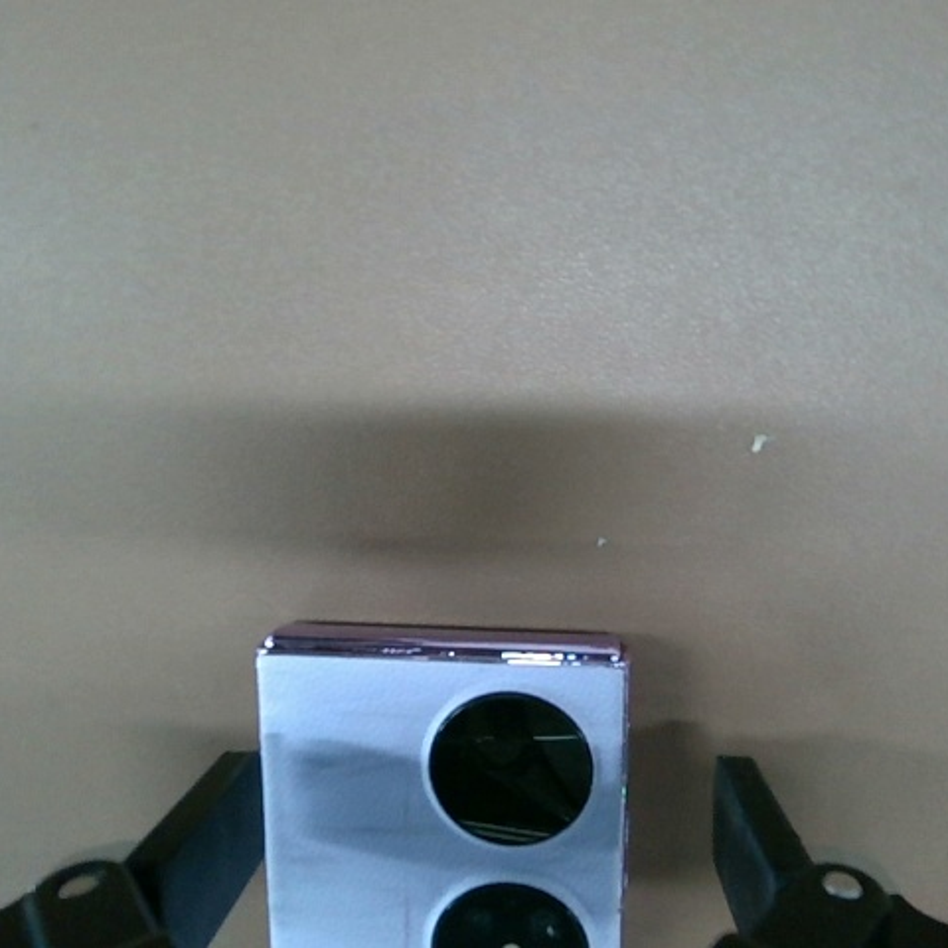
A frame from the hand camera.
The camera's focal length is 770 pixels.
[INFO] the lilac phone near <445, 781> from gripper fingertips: 1.6 cm
